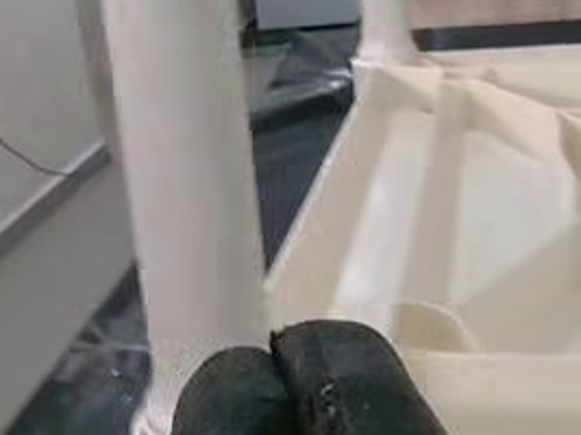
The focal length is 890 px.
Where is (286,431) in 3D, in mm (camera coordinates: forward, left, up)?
(75, 0, -18)

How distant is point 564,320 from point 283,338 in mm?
280

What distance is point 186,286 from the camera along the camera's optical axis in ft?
0.634

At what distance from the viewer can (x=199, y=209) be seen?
0.186 metres

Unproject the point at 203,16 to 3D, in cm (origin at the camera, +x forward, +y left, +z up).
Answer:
(17.3, 1.7, 3.8)

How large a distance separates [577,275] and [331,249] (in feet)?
0.342

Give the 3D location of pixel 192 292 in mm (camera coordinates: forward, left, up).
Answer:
(194, 21, -16)

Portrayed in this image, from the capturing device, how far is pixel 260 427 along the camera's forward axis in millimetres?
74

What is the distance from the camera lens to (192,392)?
8.6cm

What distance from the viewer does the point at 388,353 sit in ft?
0.297

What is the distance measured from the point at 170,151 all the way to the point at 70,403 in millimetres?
206

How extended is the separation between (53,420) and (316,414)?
0.291 metres

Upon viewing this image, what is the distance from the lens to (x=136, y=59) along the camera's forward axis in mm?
174

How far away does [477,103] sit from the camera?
23.62 inches

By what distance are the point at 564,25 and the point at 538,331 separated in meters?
0.605

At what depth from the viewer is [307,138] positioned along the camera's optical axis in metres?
0.629

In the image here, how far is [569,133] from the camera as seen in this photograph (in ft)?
1.633
